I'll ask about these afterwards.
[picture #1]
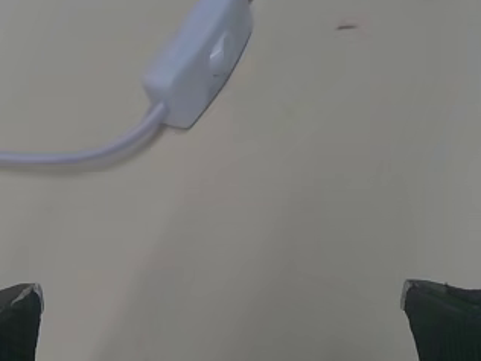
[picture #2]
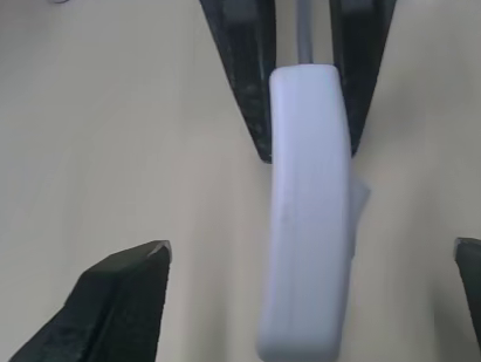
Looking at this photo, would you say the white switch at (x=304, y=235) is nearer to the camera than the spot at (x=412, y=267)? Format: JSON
{"estimate": true}

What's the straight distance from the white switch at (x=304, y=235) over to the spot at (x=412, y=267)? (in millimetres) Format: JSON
{"estimate_mm": 69}

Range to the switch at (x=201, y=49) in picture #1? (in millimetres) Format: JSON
{"estimate_mm": 219}

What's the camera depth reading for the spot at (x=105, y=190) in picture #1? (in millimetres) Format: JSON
{"estimate_mm": 212}

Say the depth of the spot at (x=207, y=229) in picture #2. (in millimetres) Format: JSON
{"estimate_mm": 171}

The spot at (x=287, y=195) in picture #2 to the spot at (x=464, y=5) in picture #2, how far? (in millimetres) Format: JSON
{"estimate_mm": 131}

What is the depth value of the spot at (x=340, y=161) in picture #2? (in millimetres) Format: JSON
{"estimate_mm": 84}

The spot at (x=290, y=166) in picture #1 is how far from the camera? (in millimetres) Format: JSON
{"estimate_mm": 208}

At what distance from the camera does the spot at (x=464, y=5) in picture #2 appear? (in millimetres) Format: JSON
{"estimate_mm": 168}

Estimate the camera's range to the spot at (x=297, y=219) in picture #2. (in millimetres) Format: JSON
{"estimate_mm": 82}

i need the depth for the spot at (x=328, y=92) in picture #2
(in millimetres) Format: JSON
{"estimate_mm": 91}

